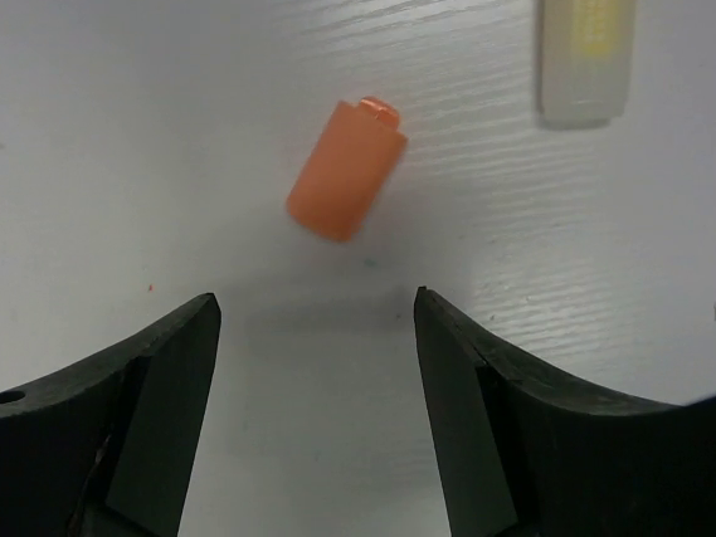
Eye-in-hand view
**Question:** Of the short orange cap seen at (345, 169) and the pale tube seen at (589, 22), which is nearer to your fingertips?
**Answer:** short orange cap

